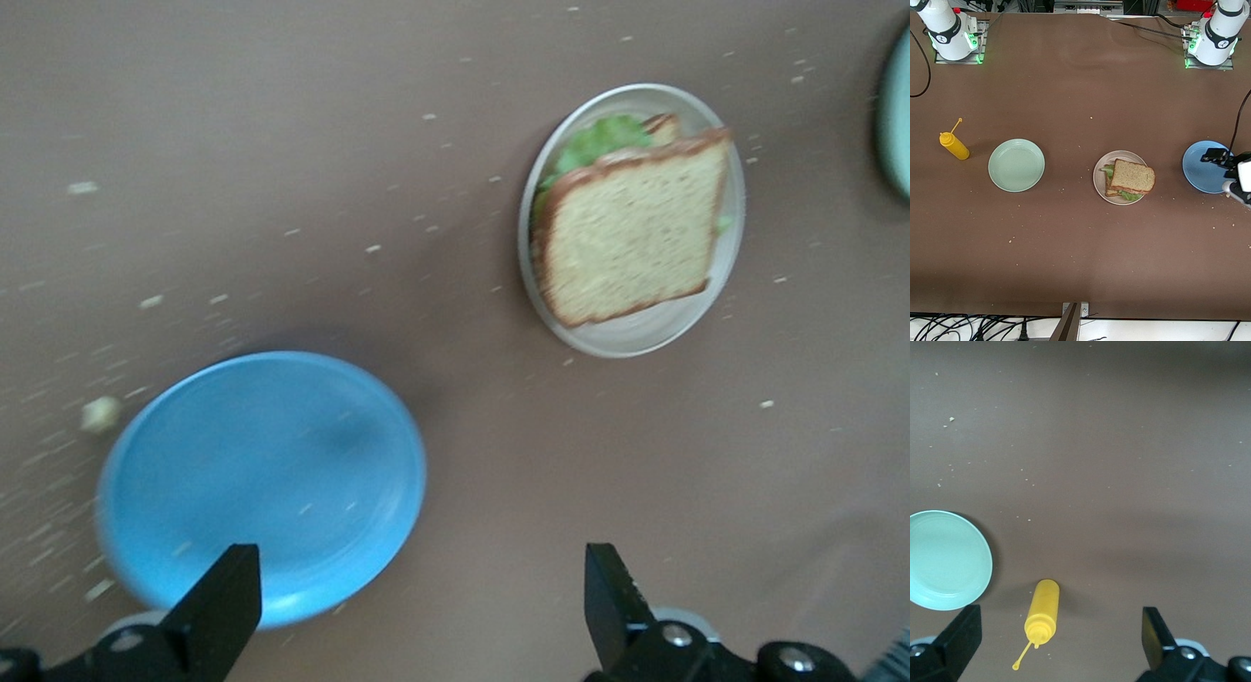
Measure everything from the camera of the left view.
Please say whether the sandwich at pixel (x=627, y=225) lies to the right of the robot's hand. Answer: yes
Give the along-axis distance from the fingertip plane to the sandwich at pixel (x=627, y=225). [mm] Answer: The remaining forward travel before the fingers are even with the sandwich at pixel (x=627, y=225) is 212 millimeters.
